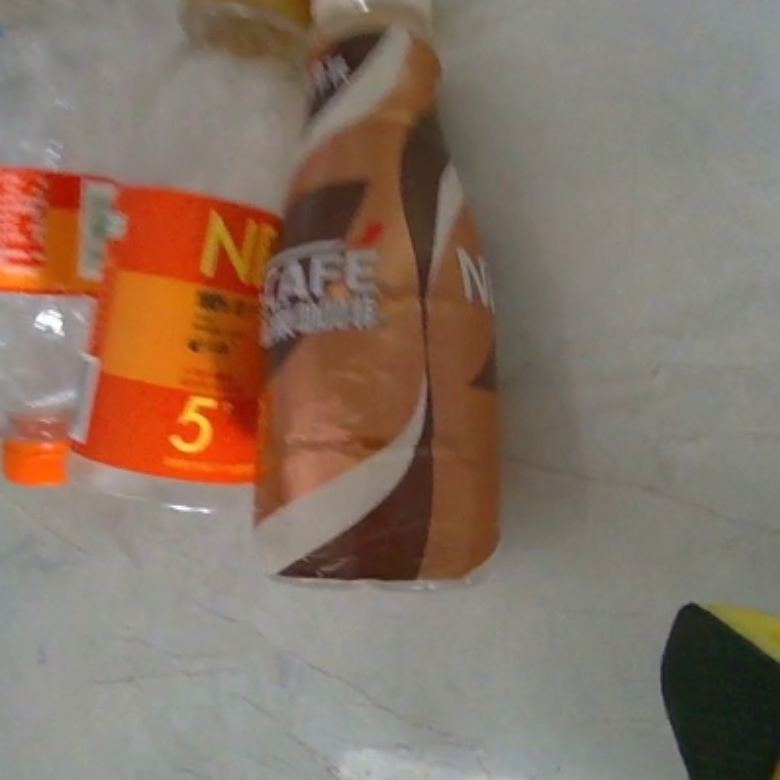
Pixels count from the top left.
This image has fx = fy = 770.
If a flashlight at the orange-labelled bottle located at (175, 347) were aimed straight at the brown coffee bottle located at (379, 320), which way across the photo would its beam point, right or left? right
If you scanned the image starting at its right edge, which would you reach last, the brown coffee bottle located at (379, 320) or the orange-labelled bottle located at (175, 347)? the orange-labelled bottle
